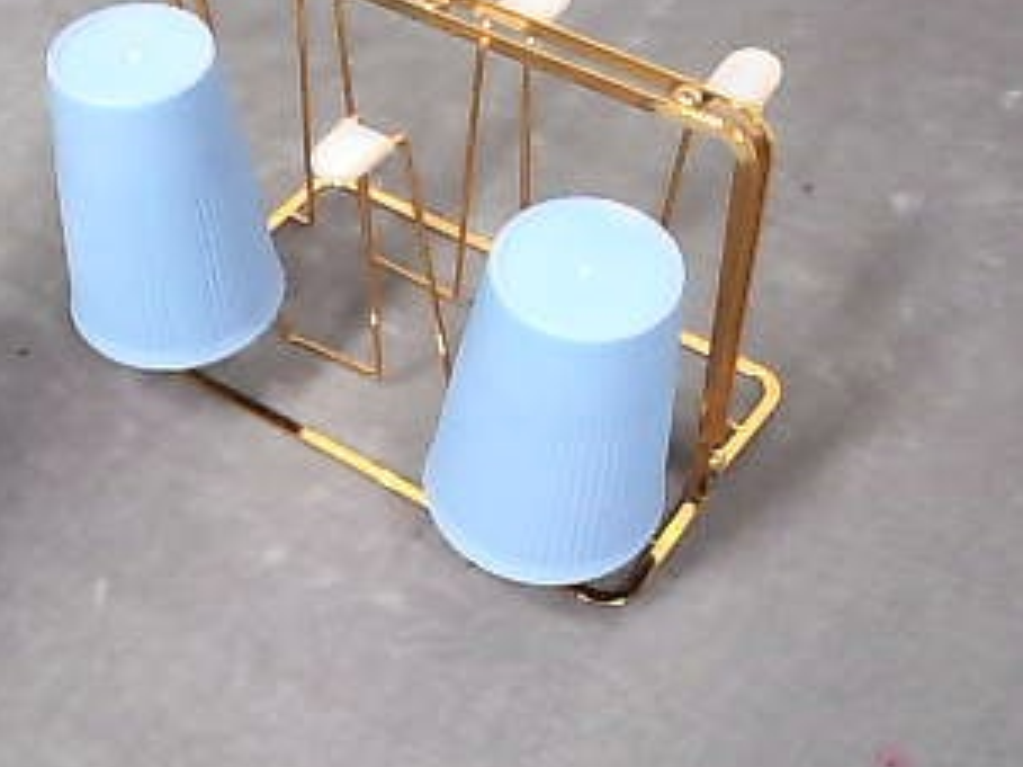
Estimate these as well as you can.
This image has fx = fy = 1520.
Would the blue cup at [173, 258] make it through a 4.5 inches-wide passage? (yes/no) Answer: Yes
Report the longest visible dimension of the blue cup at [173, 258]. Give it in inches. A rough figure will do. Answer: 5 inches
